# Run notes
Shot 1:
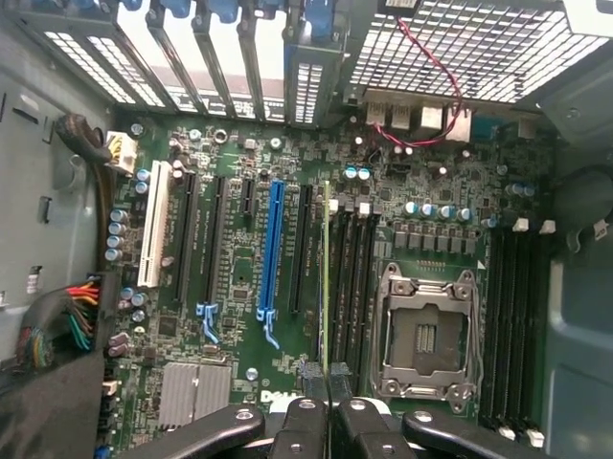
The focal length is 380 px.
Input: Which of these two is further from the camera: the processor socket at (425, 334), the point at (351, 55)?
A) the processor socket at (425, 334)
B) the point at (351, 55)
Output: A)
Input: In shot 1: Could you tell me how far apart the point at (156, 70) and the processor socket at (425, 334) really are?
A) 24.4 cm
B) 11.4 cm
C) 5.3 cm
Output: A)
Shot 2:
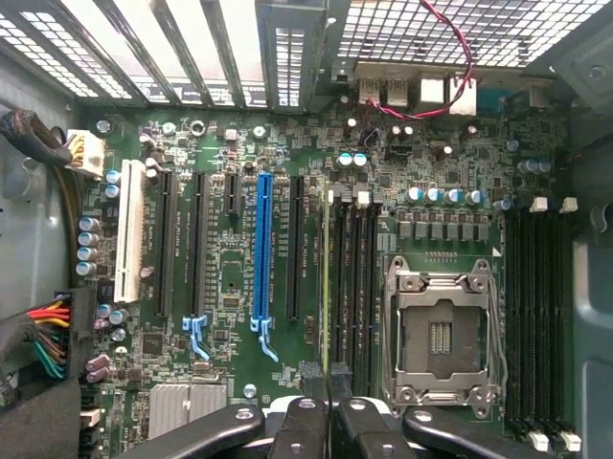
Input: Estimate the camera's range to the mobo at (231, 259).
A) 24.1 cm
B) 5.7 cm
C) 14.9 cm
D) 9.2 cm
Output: A)
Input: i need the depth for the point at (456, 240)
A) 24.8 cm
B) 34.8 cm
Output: A)
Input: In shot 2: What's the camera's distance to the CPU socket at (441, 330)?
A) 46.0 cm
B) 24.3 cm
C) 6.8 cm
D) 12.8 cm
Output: B)
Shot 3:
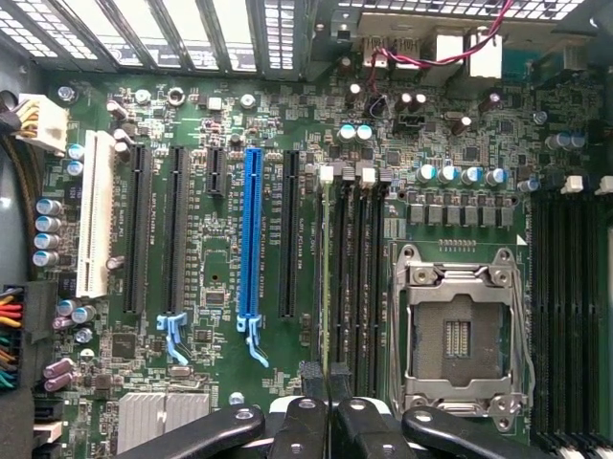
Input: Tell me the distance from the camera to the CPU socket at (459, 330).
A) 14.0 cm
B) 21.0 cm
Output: B)
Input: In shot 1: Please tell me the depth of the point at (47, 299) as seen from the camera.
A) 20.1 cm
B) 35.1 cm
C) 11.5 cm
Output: A)
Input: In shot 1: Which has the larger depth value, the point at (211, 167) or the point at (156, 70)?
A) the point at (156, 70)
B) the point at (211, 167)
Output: B)
